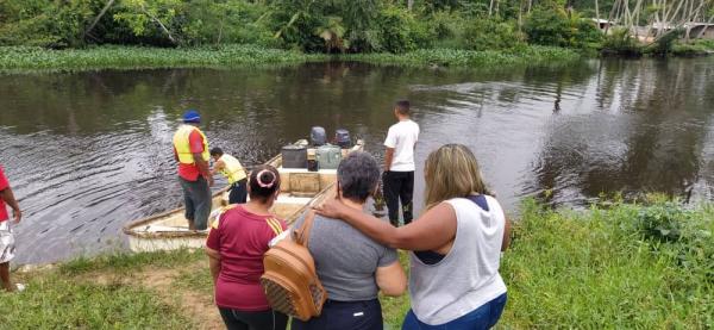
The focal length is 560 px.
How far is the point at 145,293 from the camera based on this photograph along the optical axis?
5.16 m

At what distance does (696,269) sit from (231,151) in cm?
1038

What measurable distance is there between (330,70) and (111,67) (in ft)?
35.0

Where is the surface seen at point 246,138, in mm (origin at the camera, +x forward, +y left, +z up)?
(14445, 2841, 676)

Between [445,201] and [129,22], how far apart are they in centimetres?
3224

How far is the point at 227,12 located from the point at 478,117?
24.9 metres

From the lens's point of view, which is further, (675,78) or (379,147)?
(675,78)

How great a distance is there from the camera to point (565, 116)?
18.5m

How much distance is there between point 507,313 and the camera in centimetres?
457

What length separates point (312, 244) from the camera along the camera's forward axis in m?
2.60

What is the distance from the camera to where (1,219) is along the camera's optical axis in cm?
514

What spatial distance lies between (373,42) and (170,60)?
1255cm

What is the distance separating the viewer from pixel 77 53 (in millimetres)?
28422

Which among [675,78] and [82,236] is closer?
[82,236]

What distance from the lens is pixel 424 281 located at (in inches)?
109

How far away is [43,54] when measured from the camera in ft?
88.5

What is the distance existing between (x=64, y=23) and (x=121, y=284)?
28202 mm

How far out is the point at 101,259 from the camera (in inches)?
244

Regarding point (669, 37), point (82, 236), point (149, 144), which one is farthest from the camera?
point (669, 37)

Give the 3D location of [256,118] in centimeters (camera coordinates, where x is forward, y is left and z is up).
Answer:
(1678, 302, 139)

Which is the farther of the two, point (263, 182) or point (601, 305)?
point (601, 305)

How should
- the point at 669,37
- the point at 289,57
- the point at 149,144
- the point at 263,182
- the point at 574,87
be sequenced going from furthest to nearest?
the point at 669,37
the point at 289,57
the point at 574,87
the point at 149,144
the point at 263,182

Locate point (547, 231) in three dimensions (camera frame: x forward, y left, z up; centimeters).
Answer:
(650, -222, -77)
